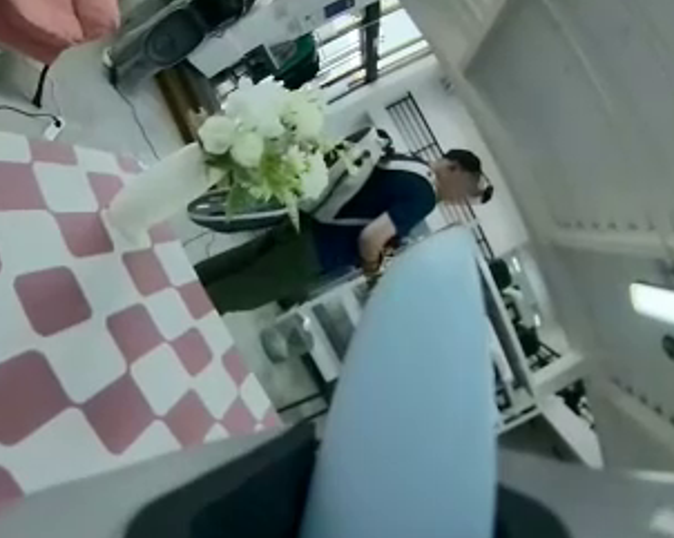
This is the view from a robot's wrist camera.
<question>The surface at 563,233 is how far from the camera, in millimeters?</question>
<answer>That's 2957 millimeters.</answer>
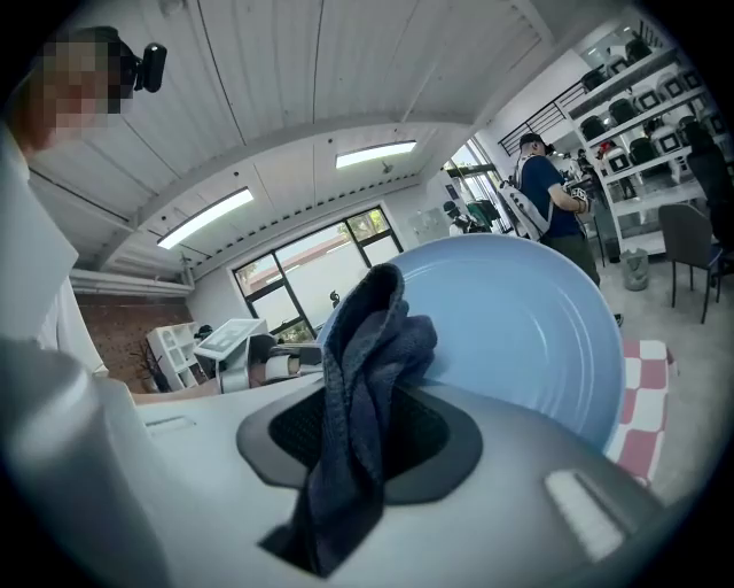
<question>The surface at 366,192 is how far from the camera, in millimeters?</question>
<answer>That's 3514 millimeters.</answer>
